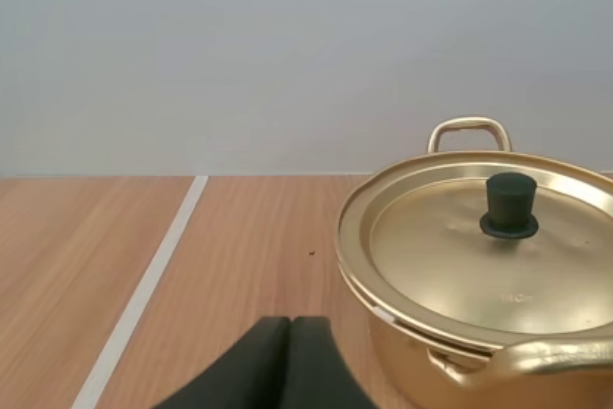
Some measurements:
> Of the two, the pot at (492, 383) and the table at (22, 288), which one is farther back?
The table
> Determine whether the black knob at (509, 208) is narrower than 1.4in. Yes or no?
Yes
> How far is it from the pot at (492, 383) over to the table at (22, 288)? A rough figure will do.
12in
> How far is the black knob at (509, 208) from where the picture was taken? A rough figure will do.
10in
